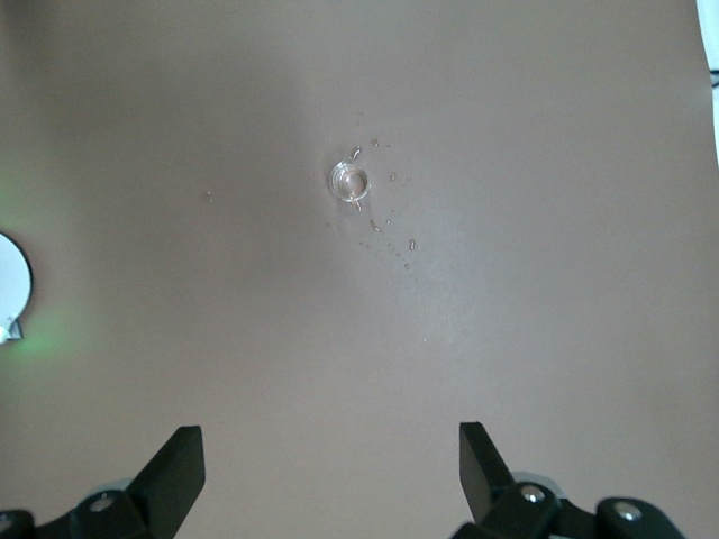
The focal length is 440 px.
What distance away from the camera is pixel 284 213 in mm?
601

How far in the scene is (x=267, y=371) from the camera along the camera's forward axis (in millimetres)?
628

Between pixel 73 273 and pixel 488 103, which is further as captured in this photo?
pixel 73 273

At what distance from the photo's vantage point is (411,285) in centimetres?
60.9

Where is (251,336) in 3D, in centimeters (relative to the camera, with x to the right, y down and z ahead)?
(-15.9, 9.3, 62.3)

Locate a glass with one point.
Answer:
[348,181]

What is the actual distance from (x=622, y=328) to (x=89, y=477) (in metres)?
0.816

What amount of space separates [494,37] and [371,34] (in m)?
0.163

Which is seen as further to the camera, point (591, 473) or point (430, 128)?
point (591, 473)

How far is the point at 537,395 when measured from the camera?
62.0 centimetres

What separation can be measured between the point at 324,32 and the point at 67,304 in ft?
1.733

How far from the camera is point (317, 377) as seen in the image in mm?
627

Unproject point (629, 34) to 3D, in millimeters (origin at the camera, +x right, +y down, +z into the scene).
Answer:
(351, -311, 564)

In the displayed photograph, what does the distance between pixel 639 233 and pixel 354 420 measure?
47.8cm

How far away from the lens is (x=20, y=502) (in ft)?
2.175

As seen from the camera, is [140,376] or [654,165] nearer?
[654,165]

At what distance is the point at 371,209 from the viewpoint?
0.598 m

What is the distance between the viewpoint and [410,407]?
2.059 feet
